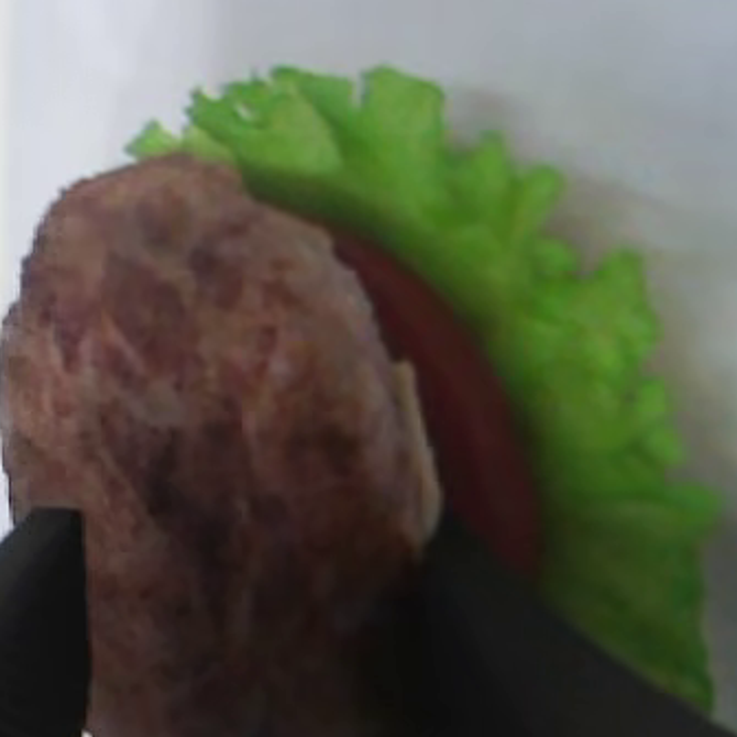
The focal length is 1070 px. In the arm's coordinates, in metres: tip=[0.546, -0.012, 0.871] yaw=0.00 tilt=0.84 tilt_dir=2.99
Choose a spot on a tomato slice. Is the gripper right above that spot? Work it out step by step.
Tomato slice: at (474, 432)
Going straight down, the gripper lands at: (244, 563)
Gap right in the picture ≈ 0.015 m
Gap up in the picture ≈ 0.015 m
Picture right, in the arm's axes = (cos(yaw), sin(yaw)) = (cos(0.00), sin(0.00)) = (1.000, 0.000)
Picture up, in the arm's axes = (-sin(yaw), cos(yaw)) = (0.000, 1.000)
Move = gap right * picture right + gap up * picture up = 0.015 * (1.000, 0.000) + 0.015 * (0.000, 1.000) = (0.015, 0.015) m
Goal = tip + move = (0.546, -0.012) + (0.015, 0.015) = (0.561, 0.003) m
Length of the move = sqrt(0.015^2 + 0.015^2) = 0.021 m
Lined up (within 0.02 m)? 0.021 >= 0.02, so no
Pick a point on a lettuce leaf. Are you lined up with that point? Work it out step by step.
Lettuce leaf: at (361, 157)
Going straight down, the gripper lands at: (244, 563)
Gap right in the picture ≈ -0.008 m (measured parallel to the ground, though from here the point appears right of the landing spot)
Gap up in the picture ≈ 0.044 m
Picture right, in the arm's axes = (cos(yaw), sin(yaw)) = (cos(0.00), sin(0.00)) = (1.000, 0.000)
Picture up, in the arm's axes = (-sin(yaw), cos(yaw)) = (0.000, 1.000)
Move = gap right * picture right + gap up * picture up = -0.008 * (1.000, 0.000) + 0.044 * (0.000, 1.000) = (-0.008, 0.044) m
Goal = tip + move = (0.546, -0.012) + (-0.008, 0.044) = (0.538, 0.032) m
Length of the move = sqrt((-0.008)^2 + 0.044^2) = 0.045 m
Lined up (within 0.02 m)? 0.045 >= 0.02, so no
